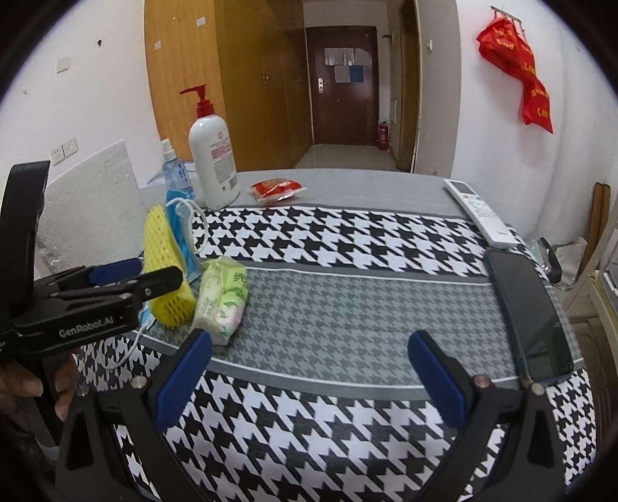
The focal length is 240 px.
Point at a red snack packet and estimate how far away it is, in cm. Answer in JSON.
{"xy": [271, 190], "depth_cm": 32.4}
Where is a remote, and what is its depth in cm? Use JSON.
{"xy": [494, 231], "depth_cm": 23.4}
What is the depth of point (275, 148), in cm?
201.0
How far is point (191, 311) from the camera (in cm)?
18.2
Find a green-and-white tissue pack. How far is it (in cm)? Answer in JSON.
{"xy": [224, 292], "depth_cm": 17.6}
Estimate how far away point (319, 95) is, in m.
2.962
